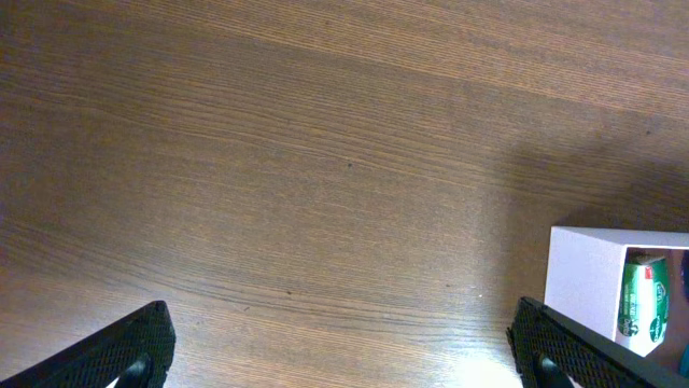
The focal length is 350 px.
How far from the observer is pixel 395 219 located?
0.358 m

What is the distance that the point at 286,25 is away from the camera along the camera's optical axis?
0.346m

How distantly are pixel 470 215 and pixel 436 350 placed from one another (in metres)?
0.148

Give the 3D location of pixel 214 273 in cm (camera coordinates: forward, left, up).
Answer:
(35.9, 13.5, -8.1)

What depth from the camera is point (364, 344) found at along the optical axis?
1.200ft

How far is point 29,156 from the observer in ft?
1.149

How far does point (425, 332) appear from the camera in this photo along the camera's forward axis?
1.200 feet

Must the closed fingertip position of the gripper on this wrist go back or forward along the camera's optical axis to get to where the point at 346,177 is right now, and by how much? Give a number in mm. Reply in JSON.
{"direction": "forward", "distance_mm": 260}

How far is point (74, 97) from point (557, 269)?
510 mm

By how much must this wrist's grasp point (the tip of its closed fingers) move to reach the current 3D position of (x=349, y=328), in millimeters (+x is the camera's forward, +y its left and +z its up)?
(269, -4, -105)

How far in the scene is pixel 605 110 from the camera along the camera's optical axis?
0.354 m

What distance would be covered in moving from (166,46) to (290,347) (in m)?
0.331

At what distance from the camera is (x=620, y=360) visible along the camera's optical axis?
6.1cm

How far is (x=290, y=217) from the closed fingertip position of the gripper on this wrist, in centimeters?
26.8

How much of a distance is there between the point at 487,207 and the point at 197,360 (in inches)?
13.44

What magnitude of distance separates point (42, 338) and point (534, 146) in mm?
547

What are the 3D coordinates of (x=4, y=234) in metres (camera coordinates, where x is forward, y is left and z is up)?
(0.354, 0.349, -0.040)

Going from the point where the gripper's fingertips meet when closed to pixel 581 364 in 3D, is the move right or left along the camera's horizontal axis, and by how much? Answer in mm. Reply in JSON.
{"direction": "right", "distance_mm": 47}

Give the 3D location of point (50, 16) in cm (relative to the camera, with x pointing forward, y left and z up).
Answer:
(34.3, 29.3, 17.6)

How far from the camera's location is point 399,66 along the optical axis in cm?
34.9

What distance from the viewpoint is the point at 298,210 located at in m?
0.356

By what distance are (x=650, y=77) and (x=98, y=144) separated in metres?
0.565
